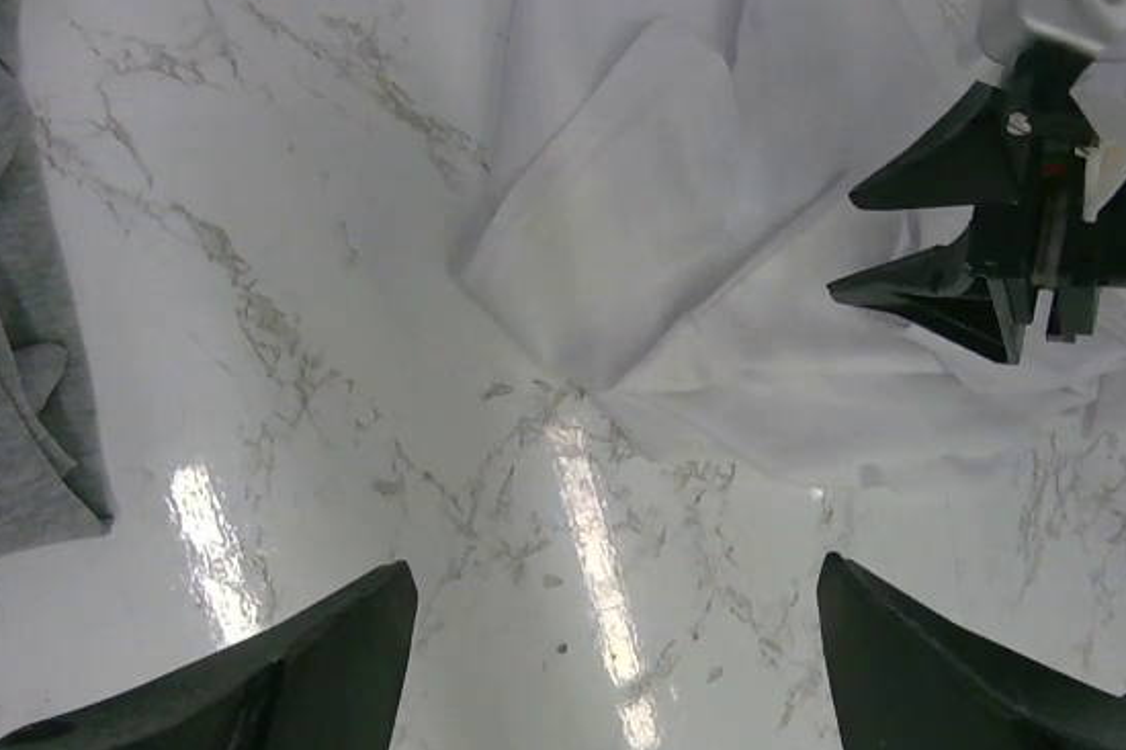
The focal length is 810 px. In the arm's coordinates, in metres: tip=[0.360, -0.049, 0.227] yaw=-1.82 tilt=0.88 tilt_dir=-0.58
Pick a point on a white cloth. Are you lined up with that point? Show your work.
White cloth: at (660, 251)
Spot straight below the gripper: (438, 492)
Error right in the picture ≈ 0.104 m
Error up in the picture ≈ 0.111 m
Picture right, in the arm's axes = (cos(yaw), sin(yaw)) = (cos(-1.82), sin(-1.82)) = (-0.247, -0.969)
Picture up, in the arm's axes = (-sin(yaw), cos(yaw)) = (0.969, -0.247)
Move = error right × picture right + error up × picture up = 0.104 × (-0.247, -0.969) + 0.111 × (0.969, -0.247) = (0.082, -0.128) m
Goal = tip + move = (0.360, -0.049) + (0.082, -0.128) = (0.442, -0.177) m
Distance to move = √(0.082² + (-0.128)²) = 0.152 m
Lined up (within 0.02 m)? 0.152 ≥ 0.02, so no
